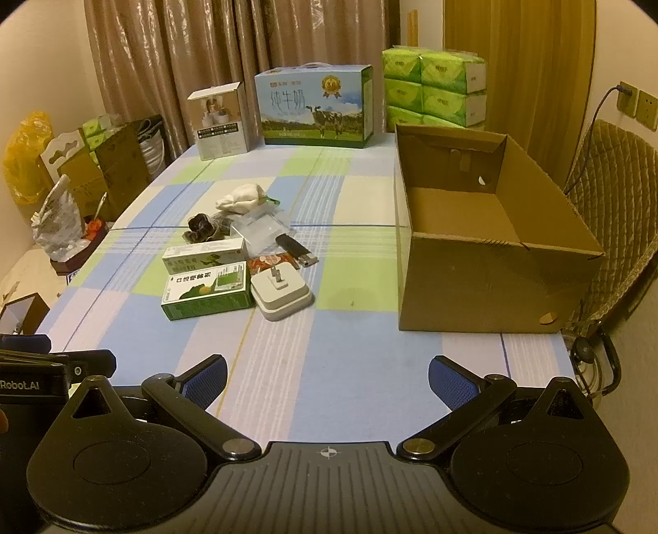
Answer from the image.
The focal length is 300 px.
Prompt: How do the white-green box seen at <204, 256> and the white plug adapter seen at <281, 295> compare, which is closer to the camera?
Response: Should be the white plug adapter.

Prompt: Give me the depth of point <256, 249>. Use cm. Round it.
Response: Maybe 47 centimetres.

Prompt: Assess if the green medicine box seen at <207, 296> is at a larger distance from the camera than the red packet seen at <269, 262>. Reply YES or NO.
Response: NO.

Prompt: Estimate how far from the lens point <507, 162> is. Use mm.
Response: About 459 millimetres.

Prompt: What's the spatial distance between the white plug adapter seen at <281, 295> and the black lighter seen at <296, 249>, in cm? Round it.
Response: Roughly 11 centimetres in a straight line.

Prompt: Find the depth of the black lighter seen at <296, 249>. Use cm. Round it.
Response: 45 centimetres or so.

